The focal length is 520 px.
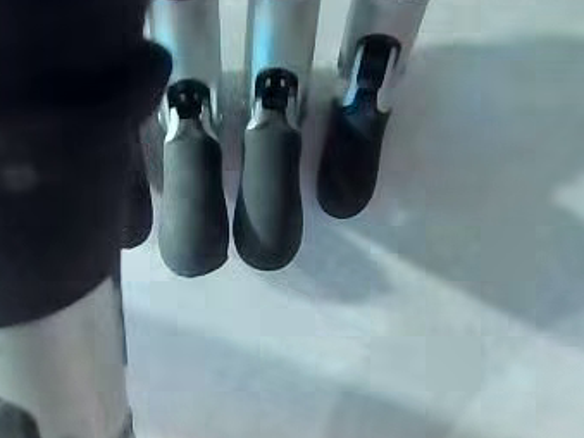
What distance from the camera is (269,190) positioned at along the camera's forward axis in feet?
0.355

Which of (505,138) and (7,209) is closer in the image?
(7,209)

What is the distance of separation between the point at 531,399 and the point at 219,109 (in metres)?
0.095

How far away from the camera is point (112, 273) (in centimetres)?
6.1

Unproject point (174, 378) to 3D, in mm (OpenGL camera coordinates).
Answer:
(-27, -38, -119)

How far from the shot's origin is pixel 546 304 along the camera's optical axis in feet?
0.419

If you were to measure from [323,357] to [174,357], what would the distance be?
3.4cm

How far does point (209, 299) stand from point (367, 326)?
1.44 inches

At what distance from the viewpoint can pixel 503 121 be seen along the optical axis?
4.88 inches

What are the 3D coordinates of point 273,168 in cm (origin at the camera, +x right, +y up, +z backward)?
(-0.4, 1.1, -10.9)

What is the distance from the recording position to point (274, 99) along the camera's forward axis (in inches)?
4.39

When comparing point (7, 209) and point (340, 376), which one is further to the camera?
point (340, 376)

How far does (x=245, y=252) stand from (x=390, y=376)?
0.045 m

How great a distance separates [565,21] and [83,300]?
0.118 meters

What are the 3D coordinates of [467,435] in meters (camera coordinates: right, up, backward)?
(0.039, -0.049, -0.127)

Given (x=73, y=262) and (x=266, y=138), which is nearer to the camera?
(x=73, y=262)

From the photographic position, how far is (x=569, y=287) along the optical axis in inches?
5.04

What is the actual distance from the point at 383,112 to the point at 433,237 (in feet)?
0.100

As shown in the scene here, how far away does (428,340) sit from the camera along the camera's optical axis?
12.5 cm

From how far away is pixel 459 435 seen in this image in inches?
5.01

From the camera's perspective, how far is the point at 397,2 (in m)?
0.105
